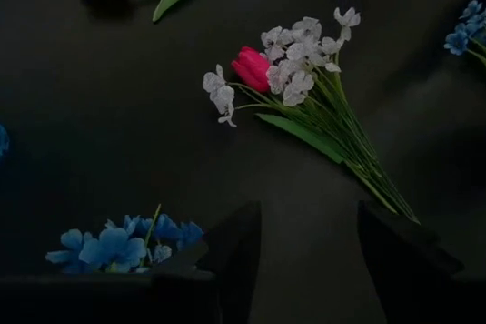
the blue spray @ (118, 247) lateral side: left
the red tulip @ (252, 68) left-right relation to gripper: left
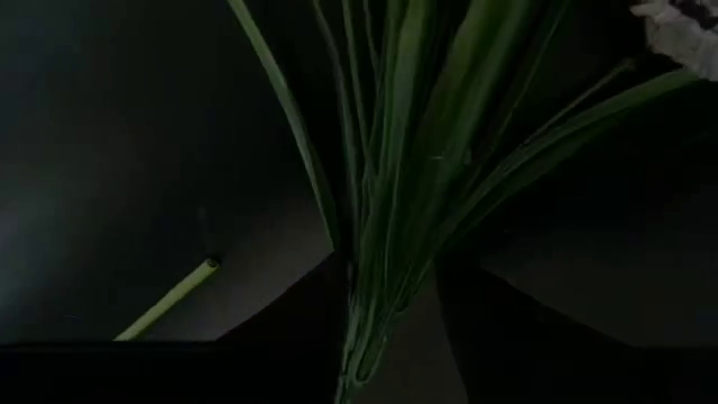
the white-blossomed spray @ (687, 34) lateral side: right
